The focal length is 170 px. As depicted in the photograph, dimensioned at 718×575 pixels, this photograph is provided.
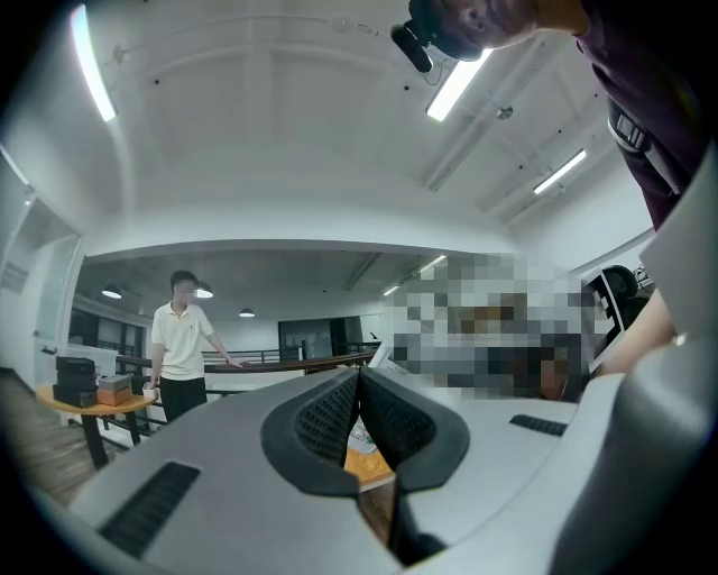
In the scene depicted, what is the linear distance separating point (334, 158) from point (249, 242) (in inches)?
73.18

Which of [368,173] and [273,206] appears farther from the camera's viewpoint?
[368,173]

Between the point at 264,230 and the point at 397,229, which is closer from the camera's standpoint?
the point at 264,230

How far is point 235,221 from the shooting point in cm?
154.1

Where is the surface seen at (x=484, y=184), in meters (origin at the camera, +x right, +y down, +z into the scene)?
(2.609, -2.137, 2.774)

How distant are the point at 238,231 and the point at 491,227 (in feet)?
15.268

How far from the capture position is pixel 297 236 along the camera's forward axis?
171.7cm

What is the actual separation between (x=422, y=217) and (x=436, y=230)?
0.311m

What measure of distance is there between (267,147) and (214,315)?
5.616 meters

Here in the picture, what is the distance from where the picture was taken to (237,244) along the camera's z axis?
5.085 ft

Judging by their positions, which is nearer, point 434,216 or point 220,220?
point 220,220

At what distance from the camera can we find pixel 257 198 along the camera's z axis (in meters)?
1.707

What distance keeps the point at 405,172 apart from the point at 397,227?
1415 mm

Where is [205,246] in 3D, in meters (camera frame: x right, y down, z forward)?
(-1.667, -0.434, 1.444)

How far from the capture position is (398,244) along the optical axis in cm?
210.5

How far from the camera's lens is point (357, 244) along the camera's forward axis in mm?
1979

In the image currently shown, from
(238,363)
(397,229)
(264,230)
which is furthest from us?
(397,229)

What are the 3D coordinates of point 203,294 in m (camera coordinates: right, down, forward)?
(-3.019, 0.162, 2.603)

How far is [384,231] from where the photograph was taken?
6.899 ft

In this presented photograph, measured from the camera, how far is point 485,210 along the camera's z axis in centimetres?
335.7

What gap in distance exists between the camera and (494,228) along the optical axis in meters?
3.205

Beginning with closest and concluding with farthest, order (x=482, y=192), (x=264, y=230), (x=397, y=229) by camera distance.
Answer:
(x=264, y=230)
(x=397, y=229)
(x=482, y=192)

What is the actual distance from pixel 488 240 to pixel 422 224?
1766mm
